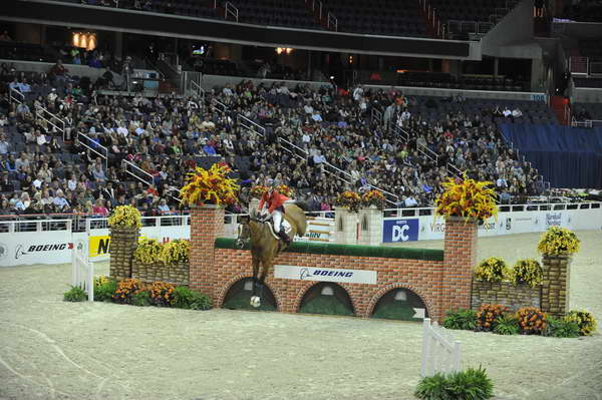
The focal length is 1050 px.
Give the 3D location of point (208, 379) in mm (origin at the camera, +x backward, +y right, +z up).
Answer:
(-16391, -1454, -2814)

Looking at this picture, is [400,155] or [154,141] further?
[400,155]

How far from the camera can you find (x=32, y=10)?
43.8 metres

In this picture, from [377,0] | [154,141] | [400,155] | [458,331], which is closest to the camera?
[458,331]

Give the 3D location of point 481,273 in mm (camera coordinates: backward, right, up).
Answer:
(-21125, 3636, -1479)

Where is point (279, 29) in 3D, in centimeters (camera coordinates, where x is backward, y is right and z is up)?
(-5228, -108, 852)

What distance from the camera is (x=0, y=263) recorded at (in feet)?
96.6

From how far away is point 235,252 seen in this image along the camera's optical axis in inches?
903

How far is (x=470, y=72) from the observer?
63.5m

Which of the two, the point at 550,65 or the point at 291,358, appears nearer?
the point at 291,358

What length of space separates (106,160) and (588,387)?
76.5 ft

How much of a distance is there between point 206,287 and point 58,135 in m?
15.6

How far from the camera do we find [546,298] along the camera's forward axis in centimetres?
2066

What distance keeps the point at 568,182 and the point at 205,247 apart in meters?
36.2

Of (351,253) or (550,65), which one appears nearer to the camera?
(351,253)

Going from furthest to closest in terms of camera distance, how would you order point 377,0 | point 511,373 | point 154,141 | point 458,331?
point 377,0, point 154,141, point 458,331, point 511,373

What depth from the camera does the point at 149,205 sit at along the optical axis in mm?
33969

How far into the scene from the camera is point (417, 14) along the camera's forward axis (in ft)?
193

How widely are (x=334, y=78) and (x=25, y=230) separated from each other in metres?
31.6

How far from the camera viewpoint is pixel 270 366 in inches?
688

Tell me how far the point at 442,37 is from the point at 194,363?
43098 millimetres

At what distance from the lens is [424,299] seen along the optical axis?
71.2 ft

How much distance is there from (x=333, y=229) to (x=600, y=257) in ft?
39.6
